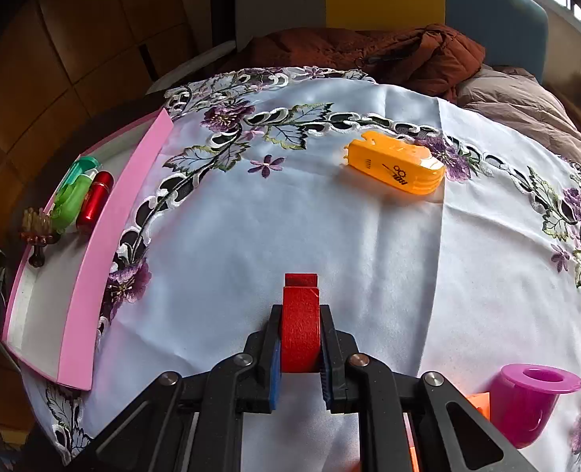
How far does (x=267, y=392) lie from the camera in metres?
0.065

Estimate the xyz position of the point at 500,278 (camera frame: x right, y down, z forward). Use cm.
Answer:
(13.8, 2.5, 11.4)

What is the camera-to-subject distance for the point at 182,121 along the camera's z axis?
0.263 meters

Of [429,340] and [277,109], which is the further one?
[277,109]

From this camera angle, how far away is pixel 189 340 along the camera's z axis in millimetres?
118

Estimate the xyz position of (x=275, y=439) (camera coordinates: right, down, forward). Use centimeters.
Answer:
(-0.8, 9.6, 8.6)

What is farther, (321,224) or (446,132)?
(446,132)

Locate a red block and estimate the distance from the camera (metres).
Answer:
[299, 329], 0.093 metres

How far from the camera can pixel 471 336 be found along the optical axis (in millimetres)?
100

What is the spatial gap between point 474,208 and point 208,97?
34.2 centimetres

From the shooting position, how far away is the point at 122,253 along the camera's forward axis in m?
0.165

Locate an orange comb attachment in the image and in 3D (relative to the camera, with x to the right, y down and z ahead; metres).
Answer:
[396,167], at (0.071, -0.048, 0.150)

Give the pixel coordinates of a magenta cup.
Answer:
(533, 404)

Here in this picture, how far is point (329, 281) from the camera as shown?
0.129 metres

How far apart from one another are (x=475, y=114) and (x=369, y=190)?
230 mm

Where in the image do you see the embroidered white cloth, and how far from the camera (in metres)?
[340,250], 0.139 metres

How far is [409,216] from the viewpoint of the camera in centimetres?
14.7

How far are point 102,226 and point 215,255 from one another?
98 mm

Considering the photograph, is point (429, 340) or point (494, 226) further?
point (494, 226)

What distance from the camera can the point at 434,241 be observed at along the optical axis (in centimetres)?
13.5

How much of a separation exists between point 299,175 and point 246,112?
5.26 inches
